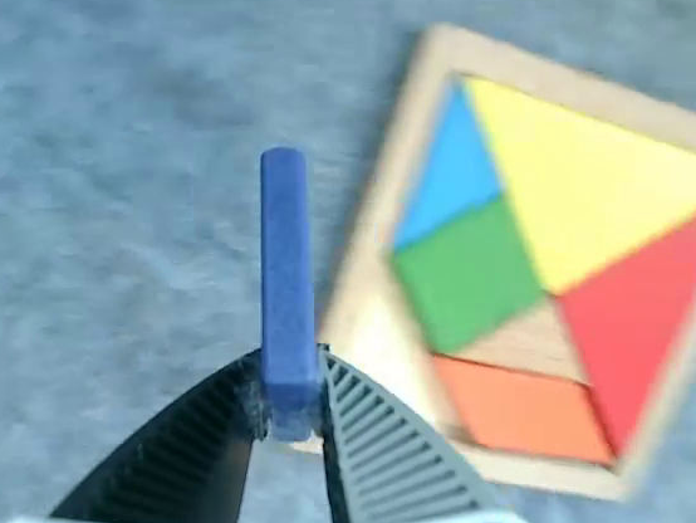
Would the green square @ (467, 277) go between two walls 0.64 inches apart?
no
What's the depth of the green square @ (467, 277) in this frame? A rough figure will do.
Somewhere near 6 inches.
